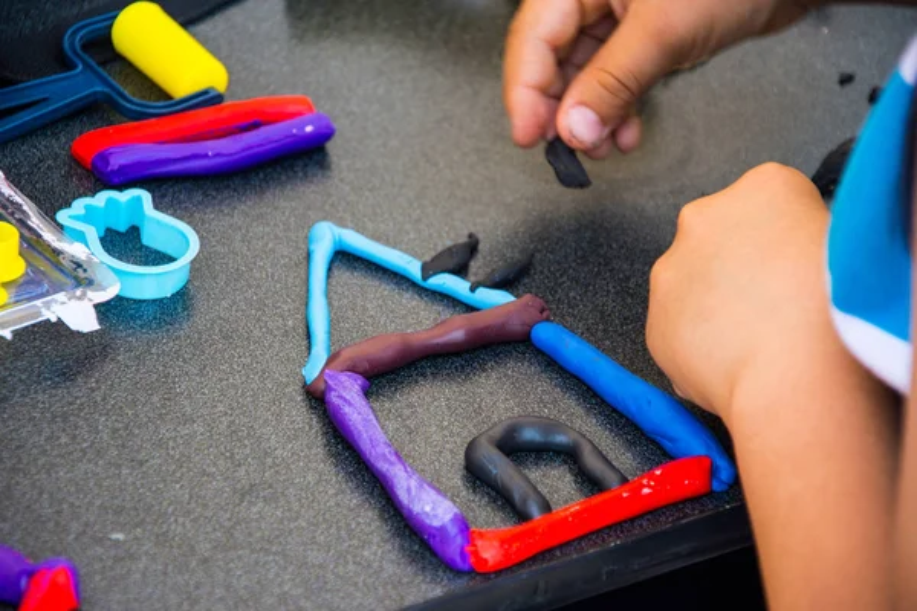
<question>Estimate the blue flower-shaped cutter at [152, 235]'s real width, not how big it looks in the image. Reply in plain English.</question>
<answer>Around 3.0cm across.</answer>
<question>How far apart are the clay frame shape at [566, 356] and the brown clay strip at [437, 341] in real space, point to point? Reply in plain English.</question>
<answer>I'd say 4.0cm.</answer>
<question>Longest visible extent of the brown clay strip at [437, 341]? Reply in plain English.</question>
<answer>Approximately 7.7cm.</answer>
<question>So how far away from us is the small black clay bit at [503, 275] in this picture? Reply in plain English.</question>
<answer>Somewhere near 56.8cm.</answer>
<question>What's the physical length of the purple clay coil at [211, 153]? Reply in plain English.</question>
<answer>I'd guess 8.2cm.</answer>
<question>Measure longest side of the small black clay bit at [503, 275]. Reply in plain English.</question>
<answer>I'd put the small black clay bit at [503, 275] at 2.2cm.</answer>
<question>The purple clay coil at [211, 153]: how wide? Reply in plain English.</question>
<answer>1.1cm, roughly.</answer>
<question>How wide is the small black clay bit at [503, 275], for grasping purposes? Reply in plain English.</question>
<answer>0.6cm, roughly.</answer>
